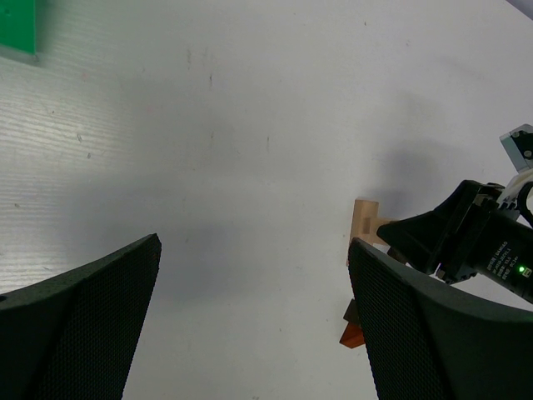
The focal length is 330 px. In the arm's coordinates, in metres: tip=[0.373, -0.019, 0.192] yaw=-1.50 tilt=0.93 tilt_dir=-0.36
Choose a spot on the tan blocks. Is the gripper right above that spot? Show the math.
Tan blocks: pixel (364, 226)
Going straight down, the gripper lands at: (166, 209)
Error right in the image ≈ 0.247 m
Error up in the image ≈ -0.029 m
Image right, in the arm's axes = (cos(yaw), sin(yaw)) = (cos(-1.50), sin(-1.50)) = (0.071, -0.997)
Image up, in the arm's axes = (-sin(yaw), cos(yaw)) = (0.997, 0.071)
Move = error right × image right + error up × image up = 0.247 × (0.071, -0.997) + (-0.029) × (0.997, 0.071) = (-0.011, -0.248) m
Goal = tip + move = (0.373, -0.019) + (-0.011, -0.248) = (0.362, -0.267) m
Length of the move = √((-0.011)² + (-0.248)²) = 0.248 m
Lined up (within 0.02 m)? 0.248 ≥ 0.02, so no
